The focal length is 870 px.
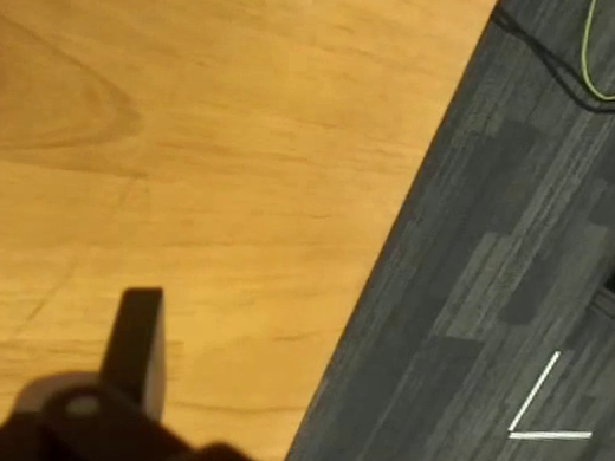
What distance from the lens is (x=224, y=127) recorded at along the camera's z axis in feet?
1.132

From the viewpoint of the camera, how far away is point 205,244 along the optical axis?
1.216 ft

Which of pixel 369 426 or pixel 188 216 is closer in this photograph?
pixel 188 216

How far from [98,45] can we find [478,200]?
5.572ft

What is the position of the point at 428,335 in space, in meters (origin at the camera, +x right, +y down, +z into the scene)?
(0.282, 0.245, 2.086)

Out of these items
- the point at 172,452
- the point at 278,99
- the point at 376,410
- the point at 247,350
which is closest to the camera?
the point at 172,452

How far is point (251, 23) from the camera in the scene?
1.076 ft

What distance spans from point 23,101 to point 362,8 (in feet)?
0.472

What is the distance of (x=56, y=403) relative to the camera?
11.4 cm

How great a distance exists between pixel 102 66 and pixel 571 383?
8.307 ft

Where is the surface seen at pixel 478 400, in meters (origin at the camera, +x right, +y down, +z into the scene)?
(0.449, 0.449, 2.370)

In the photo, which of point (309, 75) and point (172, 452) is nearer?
point (172, 452)

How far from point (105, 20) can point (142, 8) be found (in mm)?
14

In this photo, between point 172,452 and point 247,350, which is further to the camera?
point 247,350

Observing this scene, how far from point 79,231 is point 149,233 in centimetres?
3.1

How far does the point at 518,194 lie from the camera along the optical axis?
2.013 meters

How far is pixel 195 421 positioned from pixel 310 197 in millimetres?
126

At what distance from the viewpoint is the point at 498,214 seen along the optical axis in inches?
79.00

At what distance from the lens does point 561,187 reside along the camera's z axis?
209.6 cm

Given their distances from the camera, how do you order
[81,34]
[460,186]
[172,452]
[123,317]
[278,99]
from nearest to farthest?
[172,452] → [123,317] → [81,34] → [278,99] → [460,186]

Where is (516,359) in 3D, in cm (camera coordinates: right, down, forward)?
(55.0, 34.3, 237.7)

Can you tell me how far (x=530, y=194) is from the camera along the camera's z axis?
2037mm

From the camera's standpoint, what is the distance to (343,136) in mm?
386
